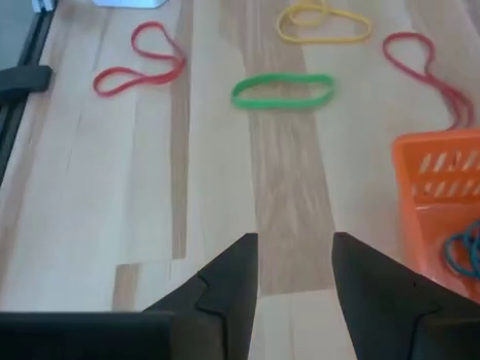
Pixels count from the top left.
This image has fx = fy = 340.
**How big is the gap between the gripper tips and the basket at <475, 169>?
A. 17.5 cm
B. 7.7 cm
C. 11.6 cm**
C. 11.6 cm

